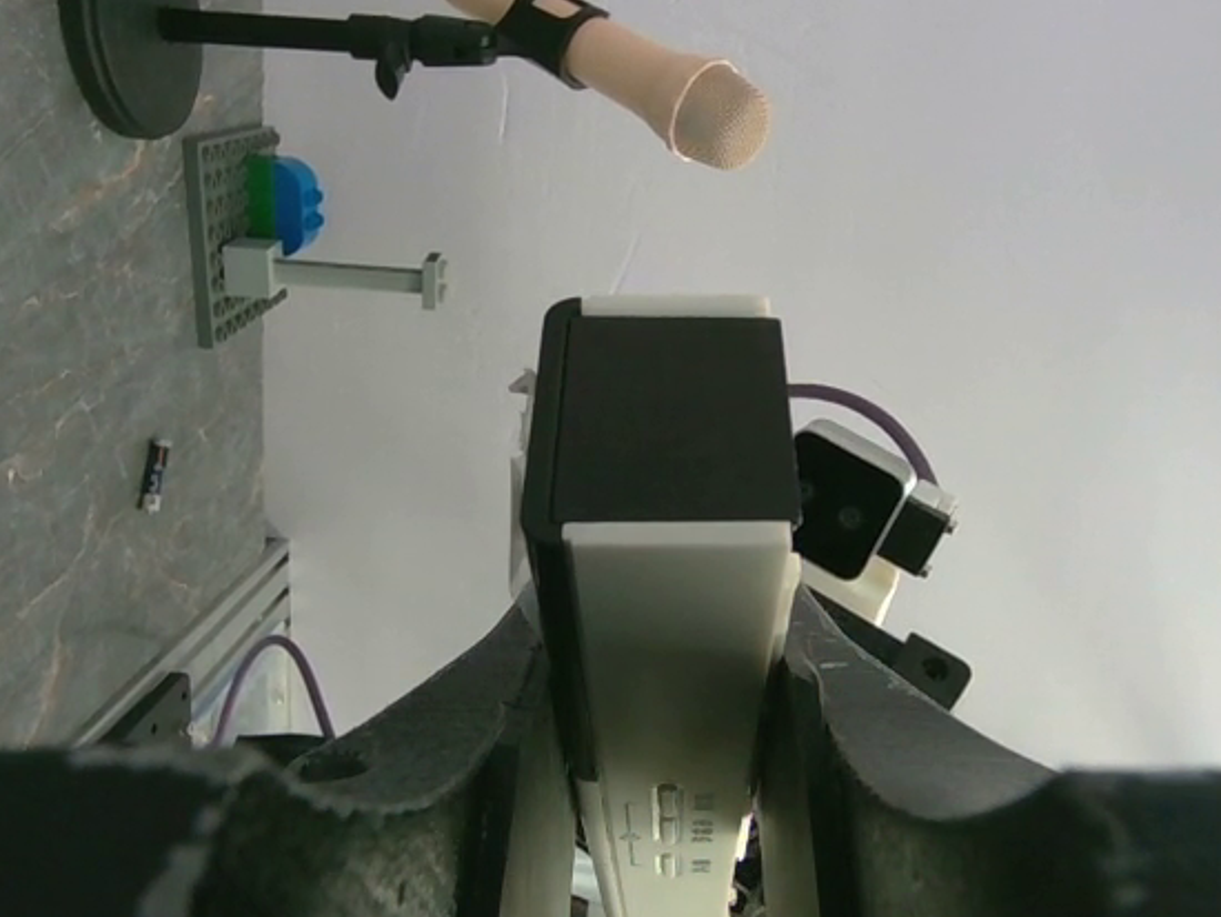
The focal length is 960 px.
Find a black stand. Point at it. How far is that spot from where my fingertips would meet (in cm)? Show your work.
Where the fingertips would meet: at (666, 575), depth ≈ 14.9 cm
Black stand: at (138, 27), depth ≈ 46.7 cm
Ahead = object depth - fingertip depth = 46.7 - 14.9 = 31.8 cm
Right of the fingertips ≈ -26.5 cm
Down from the fingertips ≈ -22.7 cm
Straight-line distance = √(ahead² + right² + down²) = √(31.8² + (-26.5)² + (-22.7)²) = 47.2 cm
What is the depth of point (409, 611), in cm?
82.2
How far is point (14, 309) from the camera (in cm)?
41.8
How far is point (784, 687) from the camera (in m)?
0.09
